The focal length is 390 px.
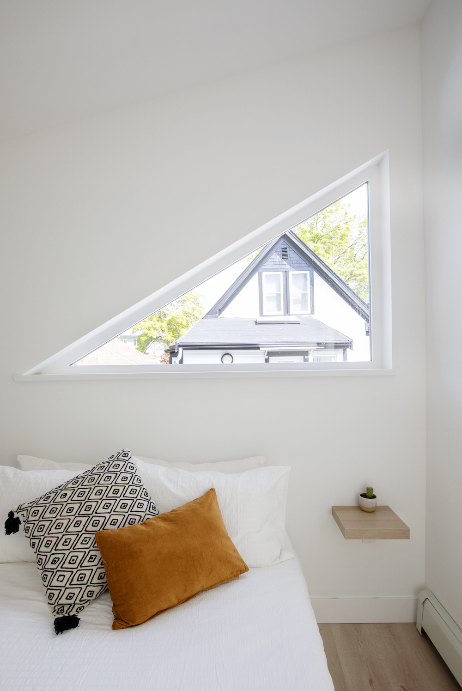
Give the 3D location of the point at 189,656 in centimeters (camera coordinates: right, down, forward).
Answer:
(-12, 86, 108)

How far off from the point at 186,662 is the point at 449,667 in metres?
1.16

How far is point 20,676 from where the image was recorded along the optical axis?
3.35 ft

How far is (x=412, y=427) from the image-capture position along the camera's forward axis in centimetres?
186

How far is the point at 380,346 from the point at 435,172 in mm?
808

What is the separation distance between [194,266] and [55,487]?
114cm

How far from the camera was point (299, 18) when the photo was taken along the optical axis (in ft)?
5.24

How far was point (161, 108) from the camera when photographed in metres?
1.89

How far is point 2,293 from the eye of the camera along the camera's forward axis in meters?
1.97

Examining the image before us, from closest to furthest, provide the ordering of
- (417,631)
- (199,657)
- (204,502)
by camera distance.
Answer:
1. (199,657)
2. (204,502)
3. (417,631)

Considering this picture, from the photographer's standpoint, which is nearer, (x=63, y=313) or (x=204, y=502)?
(x=204, y=502)

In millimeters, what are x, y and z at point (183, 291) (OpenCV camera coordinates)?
(-245, -276, 2012)

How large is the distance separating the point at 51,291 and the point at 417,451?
6.35 feet

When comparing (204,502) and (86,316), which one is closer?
(204,502)

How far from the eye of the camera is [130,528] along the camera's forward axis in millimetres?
1360

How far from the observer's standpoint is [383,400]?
1859mm

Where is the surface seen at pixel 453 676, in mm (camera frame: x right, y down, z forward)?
(875, 1304, 1542)

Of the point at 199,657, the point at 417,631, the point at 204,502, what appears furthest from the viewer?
the point at 417,631

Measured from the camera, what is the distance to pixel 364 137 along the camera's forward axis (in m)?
1.83

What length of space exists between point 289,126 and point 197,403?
1.40 m

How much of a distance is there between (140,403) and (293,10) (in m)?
1.80

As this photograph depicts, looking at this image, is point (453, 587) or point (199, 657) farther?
point (453, 587)

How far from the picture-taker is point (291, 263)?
2.01 meters
